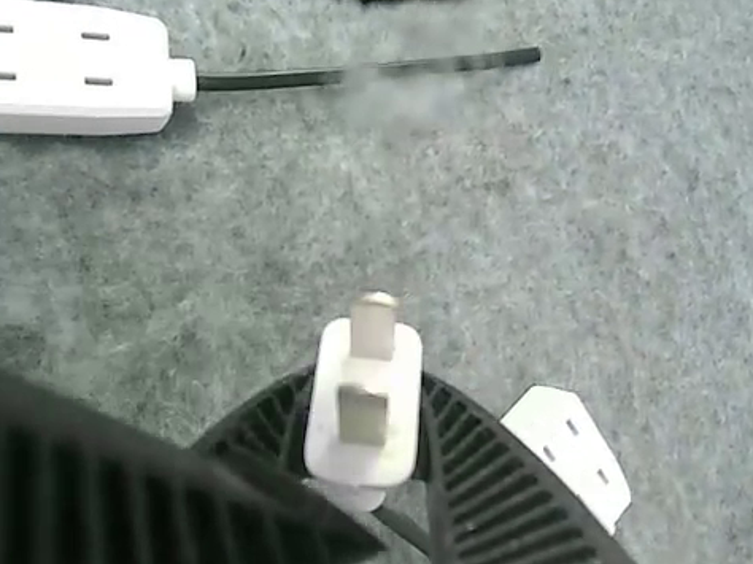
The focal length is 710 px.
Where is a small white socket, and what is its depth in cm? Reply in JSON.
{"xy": [571, 450], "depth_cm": 22.8}
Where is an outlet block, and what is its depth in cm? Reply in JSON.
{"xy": [56, 67], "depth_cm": 18.0}
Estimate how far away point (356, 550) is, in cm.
7.3
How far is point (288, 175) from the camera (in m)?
0.223
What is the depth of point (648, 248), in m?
0.284
